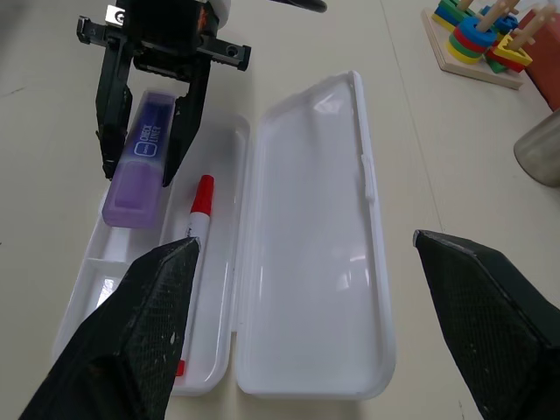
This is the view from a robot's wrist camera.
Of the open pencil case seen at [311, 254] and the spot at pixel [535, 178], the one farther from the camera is the spot at pixel [535, 178].
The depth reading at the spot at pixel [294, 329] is eighteen centimetres.
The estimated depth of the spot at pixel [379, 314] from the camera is fifteen centimetres.
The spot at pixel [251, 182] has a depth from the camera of twenty-six centimetres.
